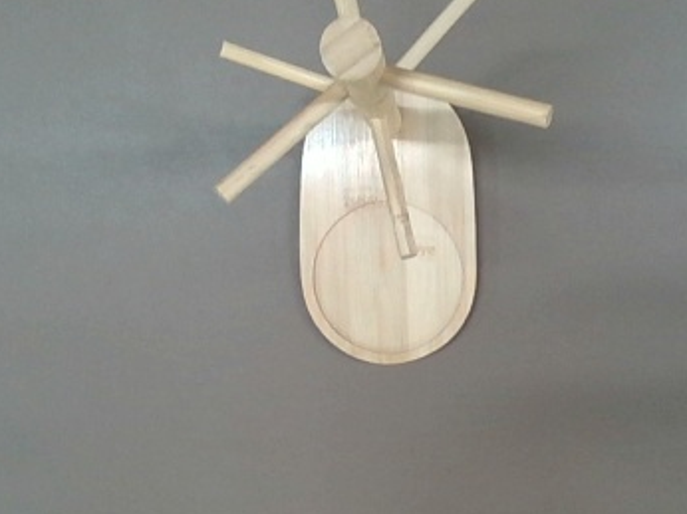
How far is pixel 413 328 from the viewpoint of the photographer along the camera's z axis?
608 millimetres

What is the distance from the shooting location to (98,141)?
63.4 cm

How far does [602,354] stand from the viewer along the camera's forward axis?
0.605 meters

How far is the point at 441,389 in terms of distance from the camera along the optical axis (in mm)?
620

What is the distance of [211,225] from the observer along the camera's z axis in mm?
630

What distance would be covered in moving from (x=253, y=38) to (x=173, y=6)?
0.065m

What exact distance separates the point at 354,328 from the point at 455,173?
0.473 feet

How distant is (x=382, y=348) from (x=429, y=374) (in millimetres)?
46

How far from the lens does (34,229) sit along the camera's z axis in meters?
0.645

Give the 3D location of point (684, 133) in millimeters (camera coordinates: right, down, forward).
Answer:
(264, -95, 588)

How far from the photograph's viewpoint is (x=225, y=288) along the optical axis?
0.632 metres

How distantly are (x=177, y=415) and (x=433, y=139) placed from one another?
1.007 ft

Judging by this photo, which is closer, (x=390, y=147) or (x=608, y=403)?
(x=390, y=147)

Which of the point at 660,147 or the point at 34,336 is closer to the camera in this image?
the point at 660,147

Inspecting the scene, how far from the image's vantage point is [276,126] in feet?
2.032

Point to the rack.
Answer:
[374,175]

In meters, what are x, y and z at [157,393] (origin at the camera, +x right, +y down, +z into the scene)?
(-0.153, 0.114, 0.644)

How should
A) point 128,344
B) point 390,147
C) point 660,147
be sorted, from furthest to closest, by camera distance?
point 128,344, point 660,147, point 390,147
